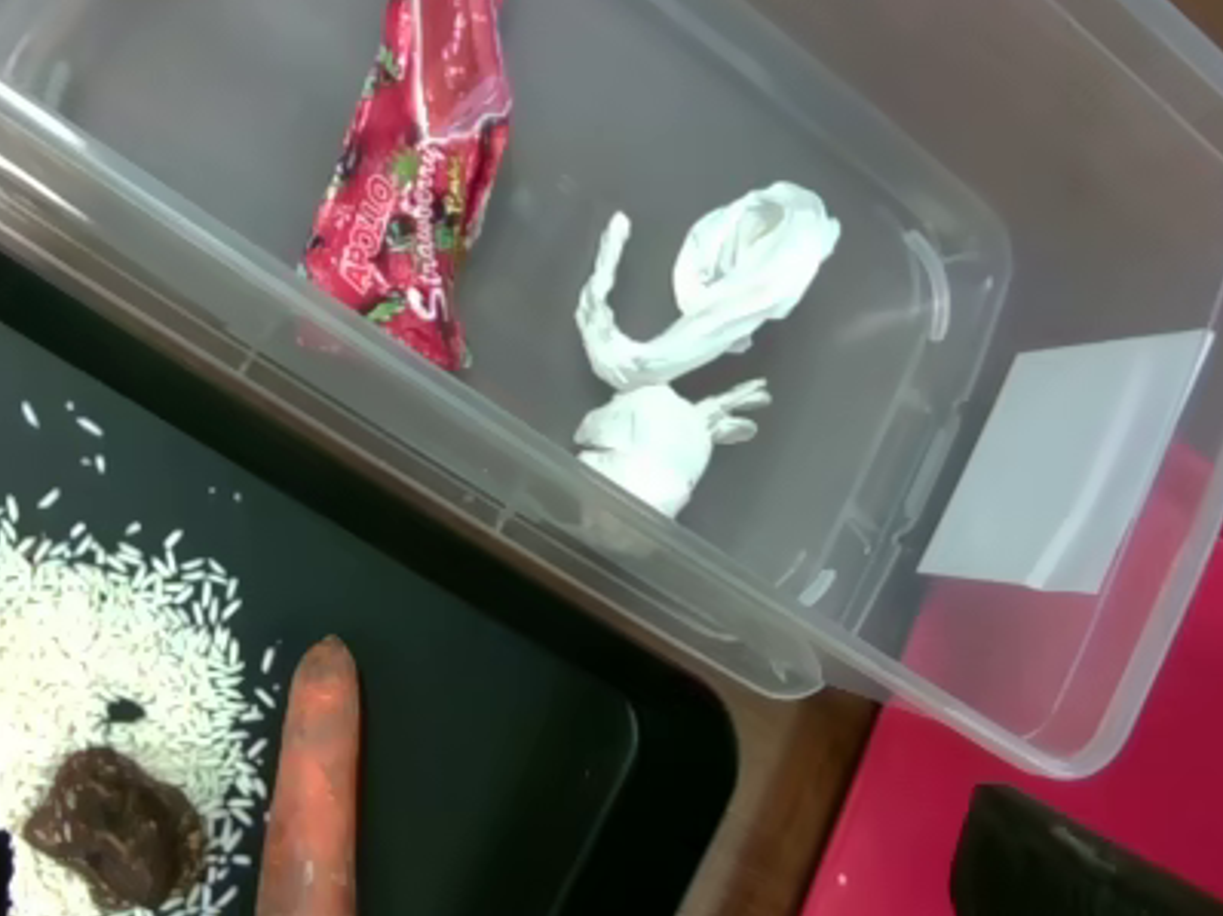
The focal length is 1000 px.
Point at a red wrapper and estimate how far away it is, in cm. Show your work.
Position in the image: (400, 215)
Endpoints: (351, 125), (502, 153)
Apparent span = √((502 − 351)² + (153 − 125)²) = 154 px
Actual span ≈ 4.2 cm
Depth = focal length × actual span / apparent span = 1000 × 4.2 / 154 = 27.3 cm
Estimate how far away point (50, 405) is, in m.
0.257
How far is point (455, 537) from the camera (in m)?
0.274
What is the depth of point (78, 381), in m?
0.259
